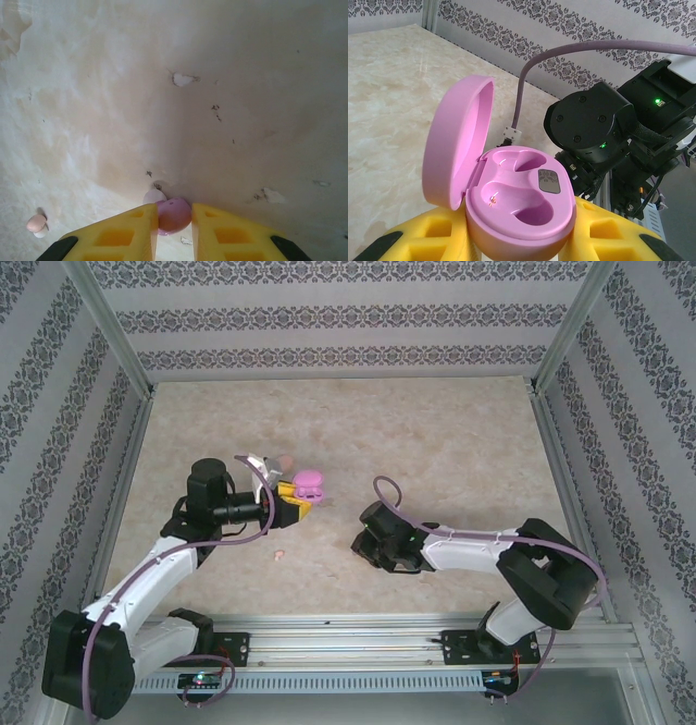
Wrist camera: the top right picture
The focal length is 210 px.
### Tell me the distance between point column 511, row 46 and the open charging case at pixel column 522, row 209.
750 millimetres

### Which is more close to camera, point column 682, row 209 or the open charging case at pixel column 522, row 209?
the open charging case at pixel column 522, row 209

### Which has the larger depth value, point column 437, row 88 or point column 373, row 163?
point column 437, row 88

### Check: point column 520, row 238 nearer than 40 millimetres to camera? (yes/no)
no

